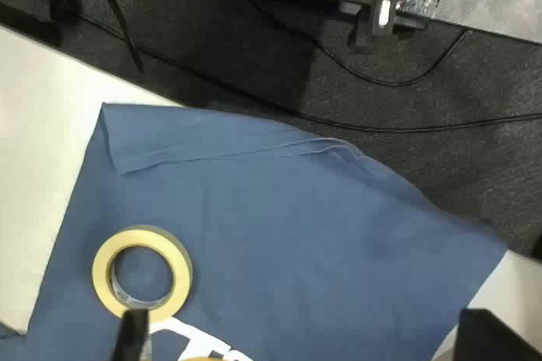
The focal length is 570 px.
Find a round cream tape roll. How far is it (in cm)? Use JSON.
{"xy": [141, 236], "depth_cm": 61.8}
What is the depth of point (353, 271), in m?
0.625
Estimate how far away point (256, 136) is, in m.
0.605
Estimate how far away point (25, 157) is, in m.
0.673
